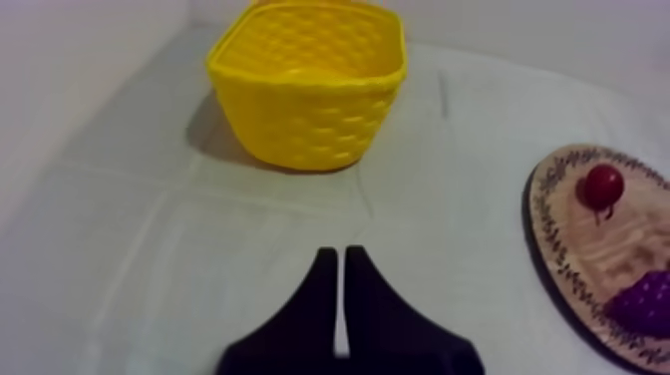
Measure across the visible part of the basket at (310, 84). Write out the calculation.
True size: about 17.5 cm
Opposite edges: (213, 85), (400, 85)
Size in the image = 400 - 213 = 187 px
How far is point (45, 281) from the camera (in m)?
0.293
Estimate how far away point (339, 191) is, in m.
0.395
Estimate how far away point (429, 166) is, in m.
0.430
